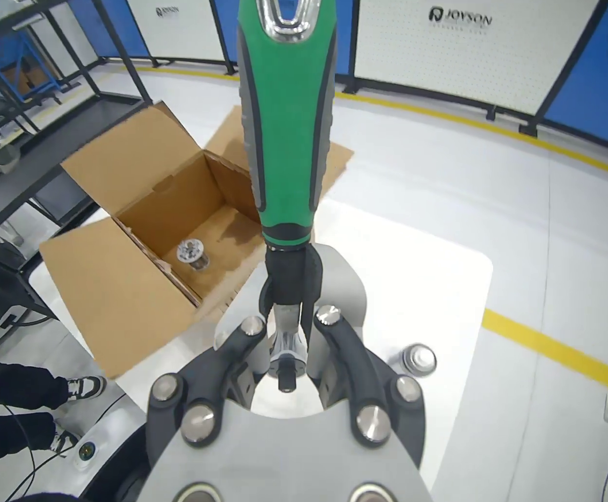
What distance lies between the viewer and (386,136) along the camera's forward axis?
1856 mm

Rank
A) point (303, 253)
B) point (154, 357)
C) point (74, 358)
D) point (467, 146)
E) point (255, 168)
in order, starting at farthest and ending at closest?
point (467, 146) > point (74, 358) > point (154, 357) > point (303, 253) > point (255, 168)

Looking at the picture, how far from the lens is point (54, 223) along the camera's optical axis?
145.5 cm

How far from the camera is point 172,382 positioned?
0.07 m

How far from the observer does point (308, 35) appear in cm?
5.4

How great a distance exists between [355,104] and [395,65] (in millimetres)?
439

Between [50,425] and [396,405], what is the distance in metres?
1.41

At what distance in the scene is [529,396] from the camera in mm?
855

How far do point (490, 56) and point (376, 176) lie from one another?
1.24m

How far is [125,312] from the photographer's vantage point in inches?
11.51

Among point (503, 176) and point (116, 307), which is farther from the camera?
point (503, 176)

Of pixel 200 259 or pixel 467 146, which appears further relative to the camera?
pixel 467 146

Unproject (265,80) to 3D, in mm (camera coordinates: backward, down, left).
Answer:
(-60, -45, 11)

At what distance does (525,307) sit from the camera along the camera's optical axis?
3.456ft

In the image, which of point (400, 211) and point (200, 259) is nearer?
point (200, 259)

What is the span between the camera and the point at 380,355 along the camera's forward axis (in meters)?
0.41

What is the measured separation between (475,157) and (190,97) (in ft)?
8.67

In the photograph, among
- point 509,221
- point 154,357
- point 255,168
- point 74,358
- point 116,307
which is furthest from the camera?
point 509,221

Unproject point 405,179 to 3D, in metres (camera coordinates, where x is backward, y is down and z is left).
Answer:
(-1.572, -0.477, -0.672)

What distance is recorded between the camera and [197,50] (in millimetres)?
2411

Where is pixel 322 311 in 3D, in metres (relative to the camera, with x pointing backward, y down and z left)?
(-0.083, 0.021, -0.006)

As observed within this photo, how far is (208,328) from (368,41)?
2485mm

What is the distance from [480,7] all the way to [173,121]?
2.17 metres
